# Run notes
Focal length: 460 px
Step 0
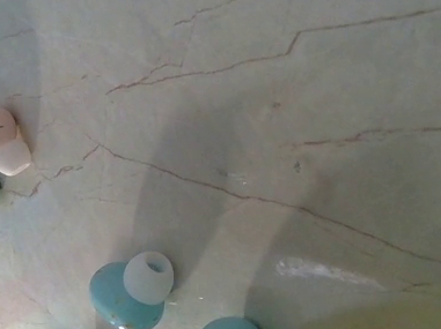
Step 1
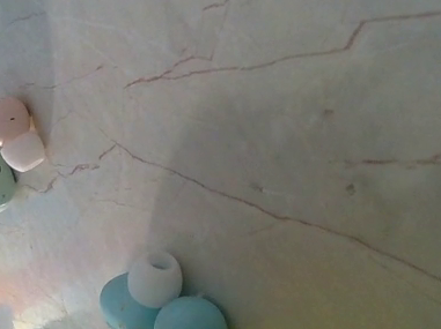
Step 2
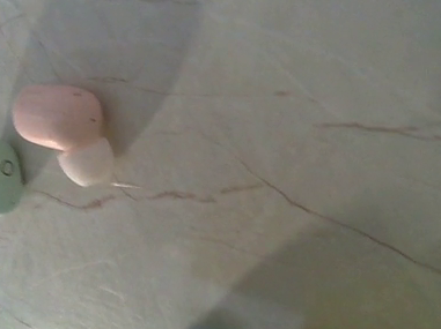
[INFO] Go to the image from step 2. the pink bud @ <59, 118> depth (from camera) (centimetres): 9.5
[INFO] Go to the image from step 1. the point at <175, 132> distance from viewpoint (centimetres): 8.7
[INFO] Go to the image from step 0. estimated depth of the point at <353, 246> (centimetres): 7.7
